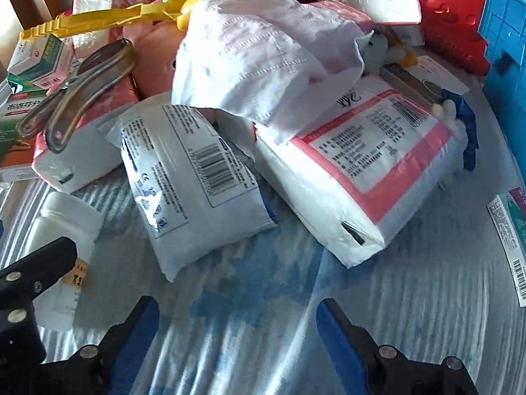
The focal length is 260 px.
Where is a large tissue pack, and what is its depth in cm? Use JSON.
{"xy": [364, 173], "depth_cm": 10.6}
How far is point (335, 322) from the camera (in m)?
0.09
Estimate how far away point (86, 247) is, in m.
0.14
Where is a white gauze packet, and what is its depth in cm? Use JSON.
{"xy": [190, 185], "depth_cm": 13.2}
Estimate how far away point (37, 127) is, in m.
0.14
